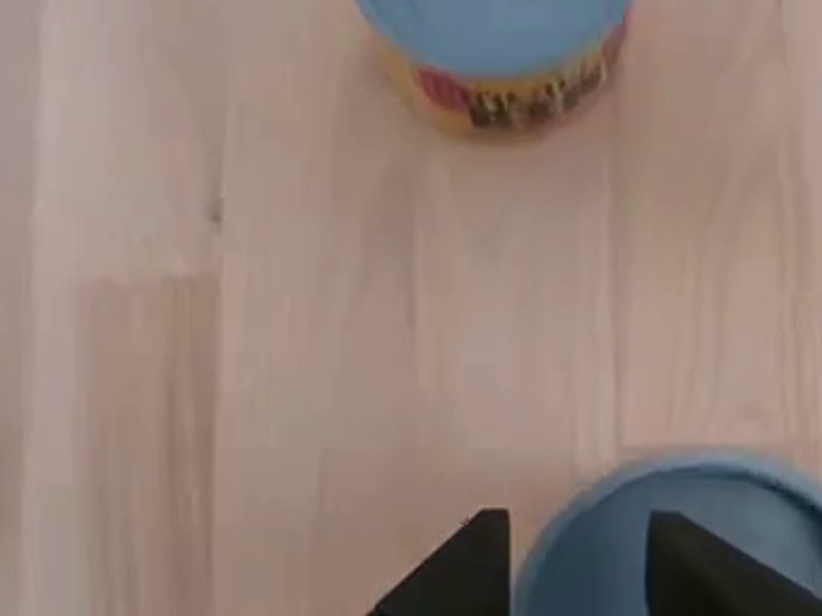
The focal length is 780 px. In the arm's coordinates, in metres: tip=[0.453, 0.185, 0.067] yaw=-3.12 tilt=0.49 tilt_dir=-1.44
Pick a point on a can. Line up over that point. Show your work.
Can: at (498, 49)
Spot straight below the gripper: (569, 535)
Error right in the image ~ -0.014 m
Error up in the image ~ 0.098 m
Image right, in the arm's axes = (cos(yaw), sin(yaw)) = (cos(-3.12), sin(-3.12)) = (-1.000, -0.022)
Image up, in the arm's axes = (-sin(yaw), cos(yaw)) = (0.022, -1.000)
Move = error right * image right + error up * image up = -0.014 * (-1.000, -0.022) + 0.098 * (0.022, -1.000) = (0.016, -0.098) m
New position = tip + move = (0.453, 0.185) + (0.016, -0.098) = (0.469, 0.087) m
Length of the move = sqrt(0.016**2 + (-0.098)**2) = 0.099 m
Lined up before the move (within 0.02 m)? 0.099 >= 0.02, so no
